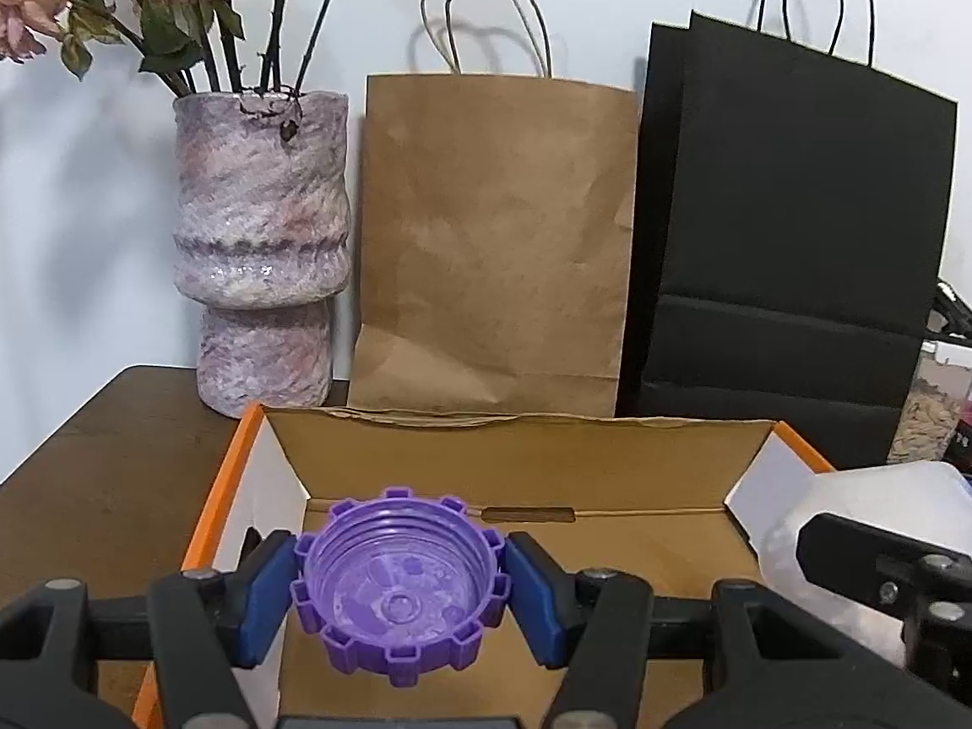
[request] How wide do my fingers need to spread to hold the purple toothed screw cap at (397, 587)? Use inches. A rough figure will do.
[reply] 2 inches, roughly.
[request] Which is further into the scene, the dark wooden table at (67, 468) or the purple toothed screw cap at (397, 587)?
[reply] The dark wooden table, I'd say.
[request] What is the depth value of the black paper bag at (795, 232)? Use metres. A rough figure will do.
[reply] 0.38 metres from the camera.
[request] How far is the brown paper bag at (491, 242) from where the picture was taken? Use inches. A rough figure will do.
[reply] Depth: 17 inches.
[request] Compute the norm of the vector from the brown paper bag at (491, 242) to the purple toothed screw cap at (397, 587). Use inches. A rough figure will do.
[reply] Somewhere around 13 inches.
